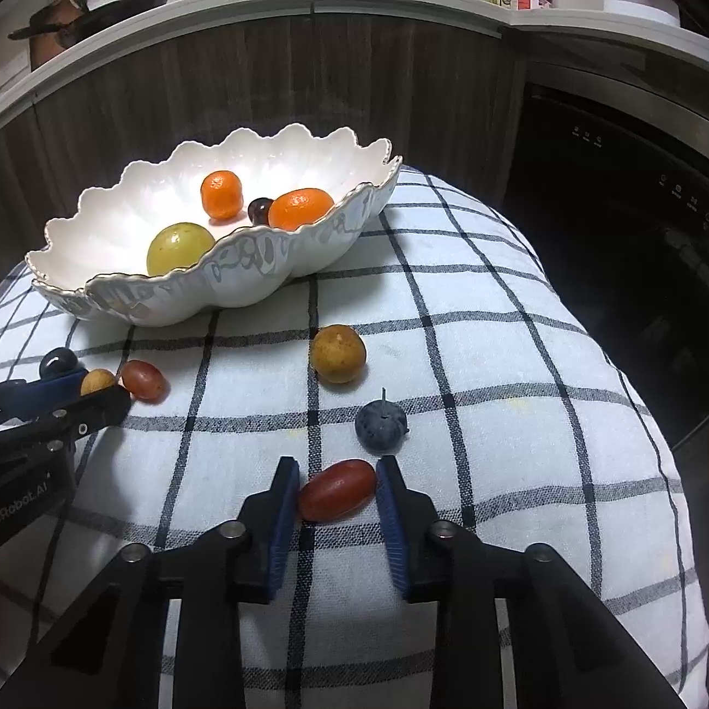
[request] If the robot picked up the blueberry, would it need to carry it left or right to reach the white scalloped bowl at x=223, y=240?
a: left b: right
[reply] a: left
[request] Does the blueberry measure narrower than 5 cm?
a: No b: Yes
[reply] b: Yes
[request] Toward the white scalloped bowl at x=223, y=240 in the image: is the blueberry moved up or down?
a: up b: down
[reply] a: up
